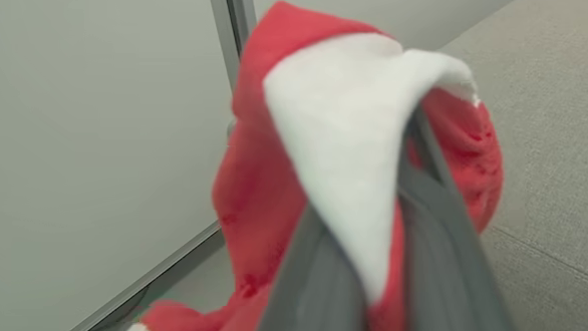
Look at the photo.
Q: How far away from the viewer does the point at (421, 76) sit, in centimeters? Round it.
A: 9
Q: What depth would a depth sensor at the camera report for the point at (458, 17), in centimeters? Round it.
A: 123
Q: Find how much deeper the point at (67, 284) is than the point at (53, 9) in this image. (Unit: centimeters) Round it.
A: 16
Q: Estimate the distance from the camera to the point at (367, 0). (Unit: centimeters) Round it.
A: 96
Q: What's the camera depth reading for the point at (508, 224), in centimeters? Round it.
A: 43
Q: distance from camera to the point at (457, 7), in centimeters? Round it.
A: 121
